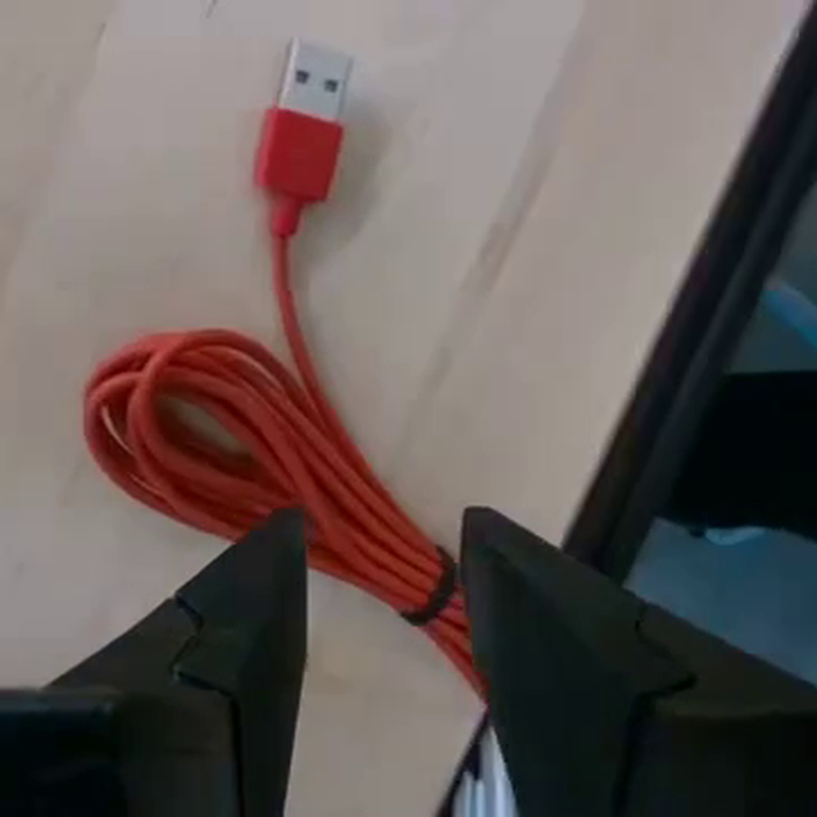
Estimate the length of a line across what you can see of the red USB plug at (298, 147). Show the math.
Actual span ≈ 3.8 cm
Edge pixels: (279, 235), (320, 49)
Span in the image = sqrt((320 - 279)^2 + (235 - 49)^2) = 190 px
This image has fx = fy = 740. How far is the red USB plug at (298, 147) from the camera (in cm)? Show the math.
Distance = focal length * actual span / span in the image = 740 * 3.8 / 190 = 14.8 cm
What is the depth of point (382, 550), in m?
0.17
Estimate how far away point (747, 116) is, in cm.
18.0
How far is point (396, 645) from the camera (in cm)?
18.7
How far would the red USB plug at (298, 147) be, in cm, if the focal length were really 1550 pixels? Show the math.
Distance = focal length * actual span / span in the image = 1550 * 3.8 / 190 = 31.0 cm
